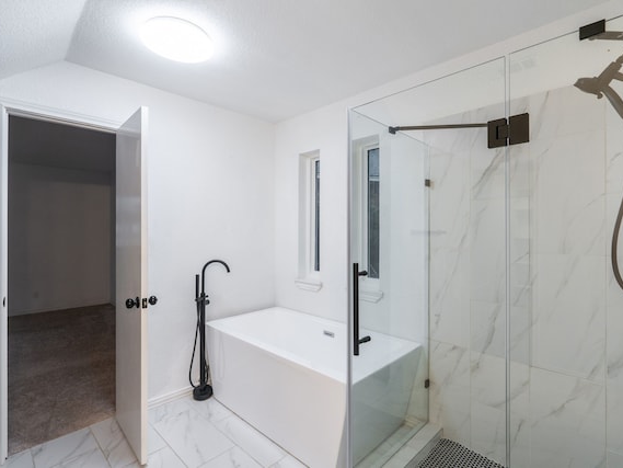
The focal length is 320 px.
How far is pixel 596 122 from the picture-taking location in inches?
55.7

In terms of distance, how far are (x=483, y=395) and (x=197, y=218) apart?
241 cm

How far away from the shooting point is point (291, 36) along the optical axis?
1797mm

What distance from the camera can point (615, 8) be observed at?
1499 millimetres

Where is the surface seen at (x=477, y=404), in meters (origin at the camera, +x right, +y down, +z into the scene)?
(0.97, 0.99, 1.82)

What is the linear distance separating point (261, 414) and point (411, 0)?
254 centimetres

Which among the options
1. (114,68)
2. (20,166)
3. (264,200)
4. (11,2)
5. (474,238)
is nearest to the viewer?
(11,2)

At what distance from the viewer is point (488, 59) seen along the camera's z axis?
74.5 inches

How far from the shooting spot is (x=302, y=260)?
10.2 ft

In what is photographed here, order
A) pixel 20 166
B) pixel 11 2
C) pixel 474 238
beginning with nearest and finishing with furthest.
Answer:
pixel 11 2 → pixel 474 238 → pixel 20 166

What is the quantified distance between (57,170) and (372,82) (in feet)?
18.5

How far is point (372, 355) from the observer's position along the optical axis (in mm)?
1769

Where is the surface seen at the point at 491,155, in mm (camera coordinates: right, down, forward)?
(993, -436, 1739)

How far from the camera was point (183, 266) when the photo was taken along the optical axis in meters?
2.63

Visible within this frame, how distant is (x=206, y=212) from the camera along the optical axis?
2.77m

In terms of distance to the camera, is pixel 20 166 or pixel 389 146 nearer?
pixel 389 146

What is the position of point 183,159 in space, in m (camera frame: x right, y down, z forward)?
(-1.07, -0.62, 2.63)

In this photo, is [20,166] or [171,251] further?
[20,166]

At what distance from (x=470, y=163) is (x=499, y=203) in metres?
0.28

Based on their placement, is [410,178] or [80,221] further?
[80,221]

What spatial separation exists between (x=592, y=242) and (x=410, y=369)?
117 centimetres

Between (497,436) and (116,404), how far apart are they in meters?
2.50

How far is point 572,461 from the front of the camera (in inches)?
59.1
